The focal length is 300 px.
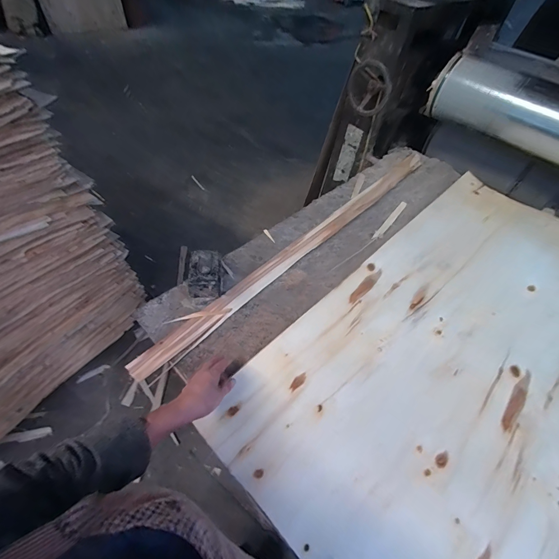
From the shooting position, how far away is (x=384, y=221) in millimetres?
936

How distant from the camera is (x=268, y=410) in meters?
0.574

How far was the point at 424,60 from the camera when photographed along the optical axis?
107.5 centimetres

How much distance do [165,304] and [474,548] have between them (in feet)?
2.367

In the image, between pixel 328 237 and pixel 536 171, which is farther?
pixel 536 171

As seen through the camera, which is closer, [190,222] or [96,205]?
[96,205]

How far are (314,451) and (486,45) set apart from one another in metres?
1.391

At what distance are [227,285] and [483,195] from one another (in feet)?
3.061

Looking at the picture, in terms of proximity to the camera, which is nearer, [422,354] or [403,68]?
[422,354]

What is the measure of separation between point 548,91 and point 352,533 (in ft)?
4.127

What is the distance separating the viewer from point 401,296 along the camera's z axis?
2.498ft

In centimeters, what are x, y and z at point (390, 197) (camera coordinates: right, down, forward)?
(37.7, -27.6, 101.0)

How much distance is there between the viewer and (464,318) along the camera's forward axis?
729mm

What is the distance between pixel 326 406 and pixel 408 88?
3.845 ft

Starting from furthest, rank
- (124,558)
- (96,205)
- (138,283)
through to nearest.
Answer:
1. (138,283)
2. (96,205)
3. (124,558)

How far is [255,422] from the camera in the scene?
559 mm

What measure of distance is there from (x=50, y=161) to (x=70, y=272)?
36.4 centimetres

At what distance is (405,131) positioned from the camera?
1321 millimetres

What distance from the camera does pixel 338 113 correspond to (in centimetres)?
118.4

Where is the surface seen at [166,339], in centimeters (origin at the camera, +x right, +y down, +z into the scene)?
(-24.5, 13.0, 64.7)

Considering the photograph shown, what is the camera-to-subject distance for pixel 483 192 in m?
1.042

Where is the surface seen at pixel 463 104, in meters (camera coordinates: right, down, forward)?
(0.633, -0.600, 1.024)

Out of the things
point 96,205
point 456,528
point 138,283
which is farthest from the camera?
point 138,283
